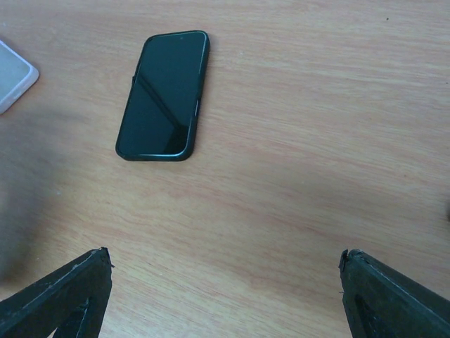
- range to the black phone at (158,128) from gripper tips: 18.4 cm.
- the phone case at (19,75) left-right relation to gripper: Left.
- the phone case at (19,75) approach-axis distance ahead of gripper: 28.3 cm.
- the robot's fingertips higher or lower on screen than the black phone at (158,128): Lower.
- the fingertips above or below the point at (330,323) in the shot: Above.
